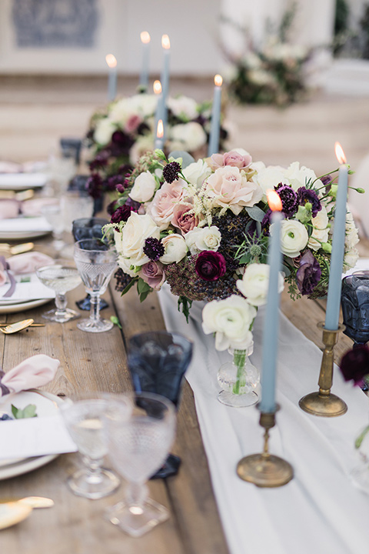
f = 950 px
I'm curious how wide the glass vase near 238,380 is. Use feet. 0.2 feet
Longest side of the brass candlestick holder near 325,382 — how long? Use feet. 0.4 feet
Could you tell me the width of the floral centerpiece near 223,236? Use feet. 1.2 feet
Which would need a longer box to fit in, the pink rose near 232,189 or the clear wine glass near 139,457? the clear wine glass
